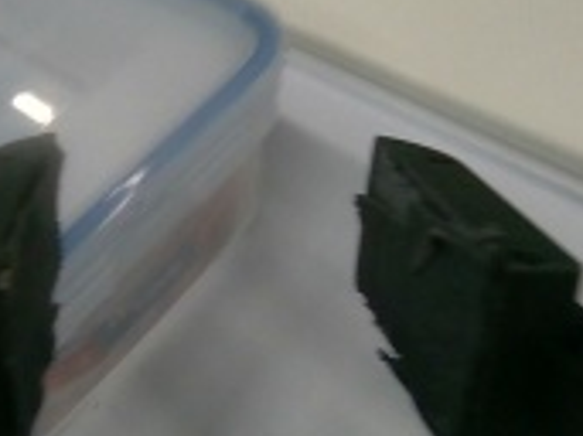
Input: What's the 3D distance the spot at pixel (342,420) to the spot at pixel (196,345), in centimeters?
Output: approximately 4.0 cm
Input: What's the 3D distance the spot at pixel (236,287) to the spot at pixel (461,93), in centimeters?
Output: approximately 9.1 cm
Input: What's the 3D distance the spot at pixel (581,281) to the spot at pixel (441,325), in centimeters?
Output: approximately 1.5 cm
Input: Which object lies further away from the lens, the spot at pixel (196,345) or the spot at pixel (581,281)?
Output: the spot at pixel (196,345)
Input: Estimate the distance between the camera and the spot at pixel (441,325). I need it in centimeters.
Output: approximately 8.5 cm
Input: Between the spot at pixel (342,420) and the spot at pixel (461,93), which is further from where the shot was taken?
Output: the spot at pixel (461,93)
